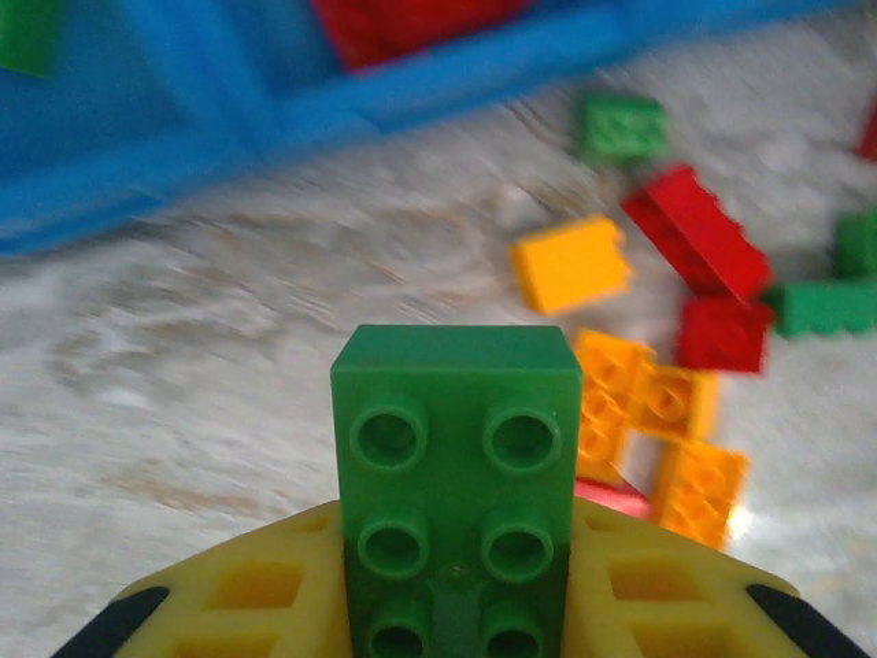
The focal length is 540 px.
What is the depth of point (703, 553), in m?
0.07
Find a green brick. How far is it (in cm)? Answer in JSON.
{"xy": [458, 417], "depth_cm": 6.6}
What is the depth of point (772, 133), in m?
0.26
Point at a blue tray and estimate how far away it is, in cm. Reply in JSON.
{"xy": [233, 78], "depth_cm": 16.4}
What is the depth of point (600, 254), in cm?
22.3
